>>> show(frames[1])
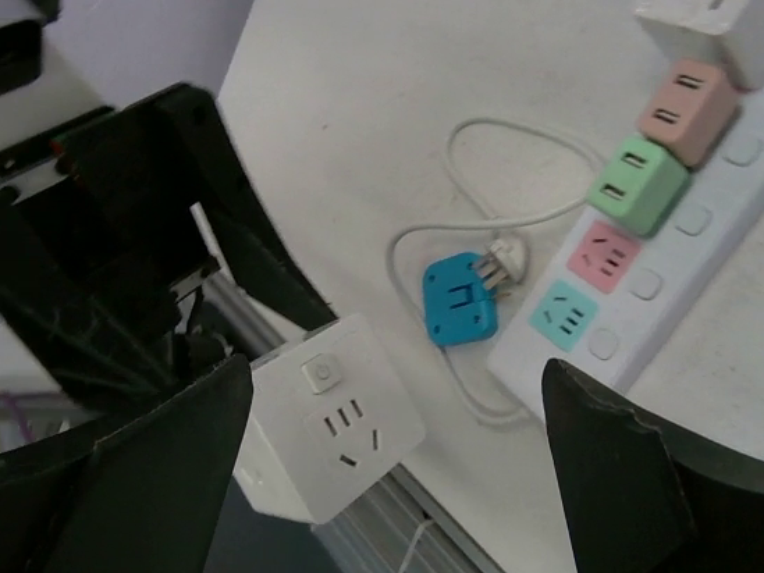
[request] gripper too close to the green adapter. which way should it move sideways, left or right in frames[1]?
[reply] left
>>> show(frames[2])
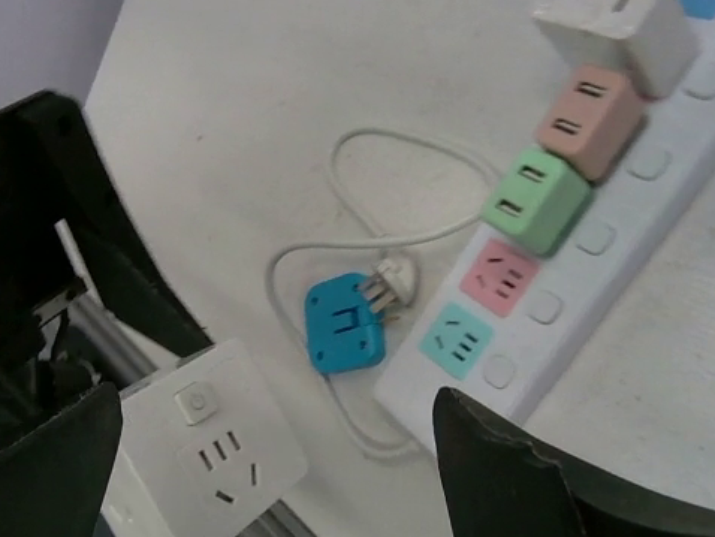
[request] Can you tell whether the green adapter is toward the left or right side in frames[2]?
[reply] right
